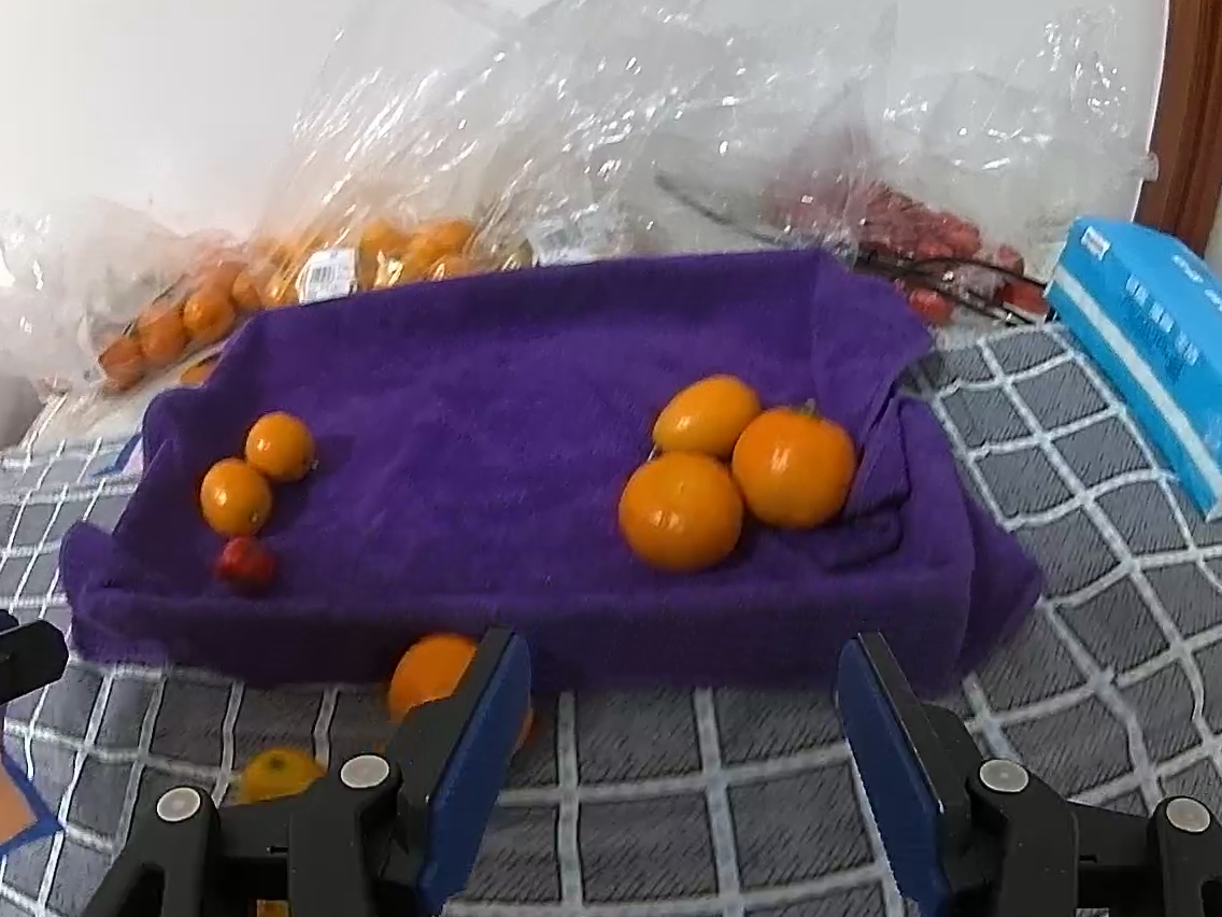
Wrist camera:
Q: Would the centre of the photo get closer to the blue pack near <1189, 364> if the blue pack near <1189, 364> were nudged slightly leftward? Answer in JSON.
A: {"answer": "yes"}
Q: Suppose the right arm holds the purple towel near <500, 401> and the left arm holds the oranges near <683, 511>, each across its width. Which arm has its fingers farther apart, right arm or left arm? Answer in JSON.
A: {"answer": "right arm"}
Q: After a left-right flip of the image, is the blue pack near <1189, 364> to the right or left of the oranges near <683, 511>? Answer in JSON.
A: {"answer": "left"}
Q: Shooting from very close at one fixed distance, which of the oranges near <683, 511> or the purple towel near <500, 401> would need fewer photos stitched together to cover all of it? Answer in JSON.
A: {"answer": "the oranges"}
